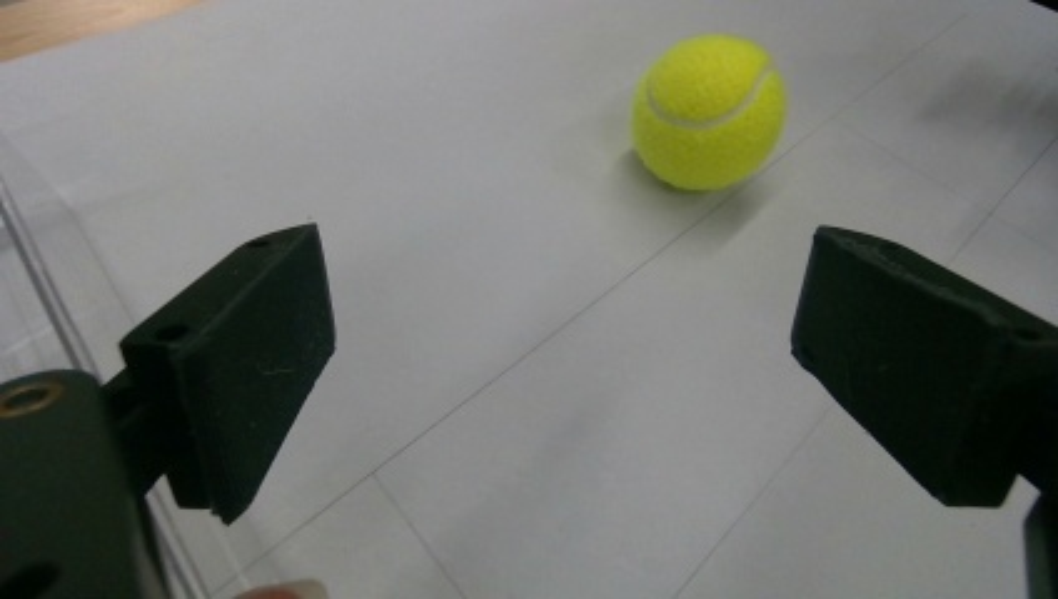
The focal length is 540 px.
How wide is the yellow-green tennis ball, for grasping purposes? about 0.061 m
What depth does the camera see the yellow-green tennis ball at? about 0.213 m
